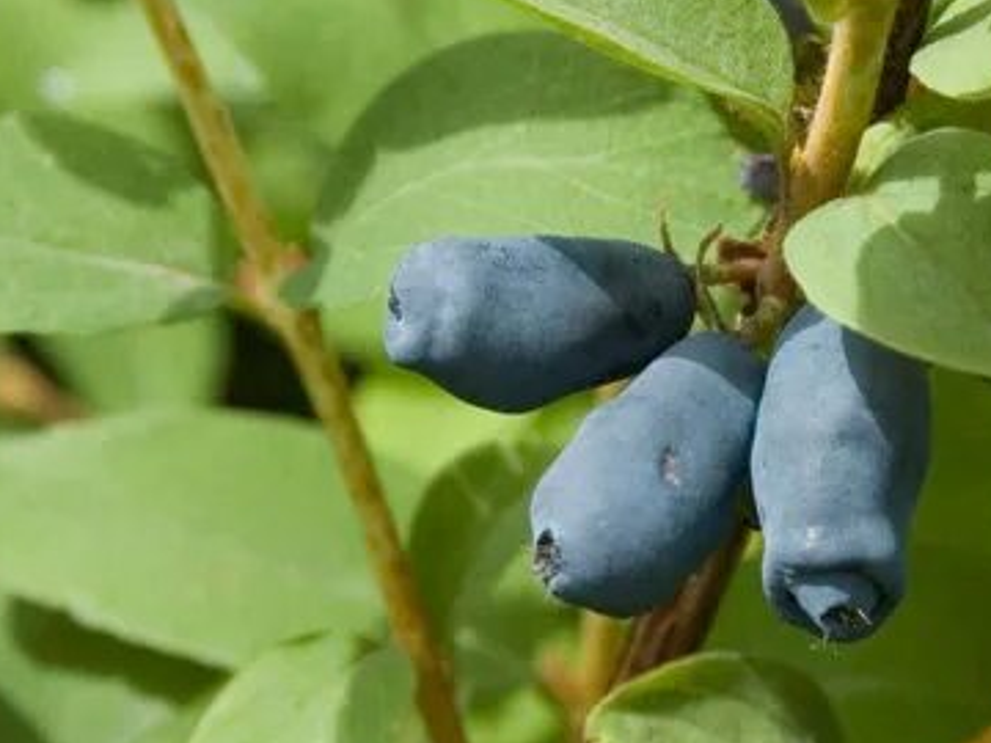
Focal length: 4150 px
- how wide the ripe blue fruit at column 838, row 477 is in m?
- 0.010m
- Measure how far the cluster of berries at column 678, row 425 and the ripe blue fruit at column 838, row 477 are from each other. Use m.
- 0.012m
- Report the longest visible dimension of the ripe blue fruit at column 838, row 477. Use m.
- 0.019m
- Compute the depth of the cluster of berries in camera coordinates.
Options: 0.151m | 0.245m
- 0.245m
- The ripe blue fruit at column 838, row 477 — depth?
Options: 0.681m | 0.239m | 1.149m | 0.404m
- 0.239m
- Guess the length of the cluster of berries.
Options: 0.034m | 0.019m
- 0.034m
